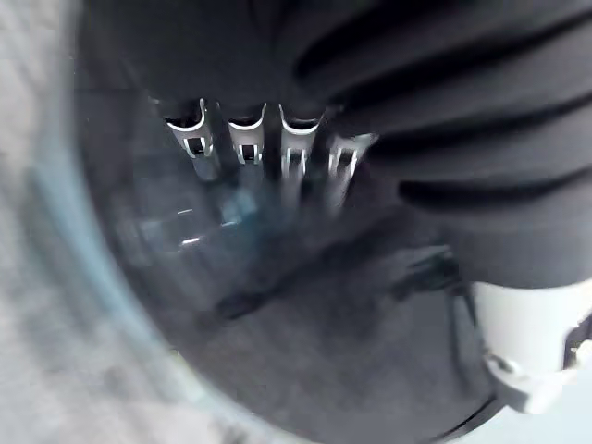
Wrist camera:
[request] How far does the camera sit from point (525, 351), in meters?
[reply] 0.109 meters
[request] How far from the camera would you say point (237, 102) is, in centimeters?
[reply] 9.3 centimeters
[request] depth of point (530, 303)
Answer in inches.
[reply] 3.5 inches
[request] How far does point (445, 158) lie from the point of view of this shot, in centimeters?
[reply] 6.3 centimeters
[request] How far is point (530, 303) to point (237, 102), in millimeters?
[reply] 116 millimeters
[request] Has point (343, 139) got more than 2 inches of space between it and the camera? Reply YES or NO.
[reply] YES
